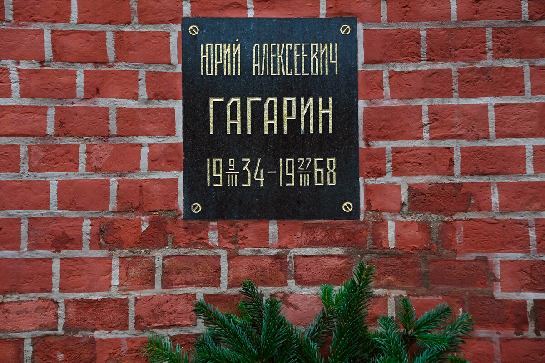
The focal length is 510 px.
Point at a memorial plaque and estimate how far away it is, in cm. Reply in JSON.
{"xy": [270, 119], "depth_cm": 144.9}
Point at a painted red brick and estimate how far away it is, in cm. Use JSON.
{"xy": [492, 160], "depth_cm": 142.7}
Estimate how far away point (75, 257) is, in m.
1.412
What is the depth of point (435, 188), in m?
1.437
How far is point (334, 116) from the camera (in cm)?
144.7
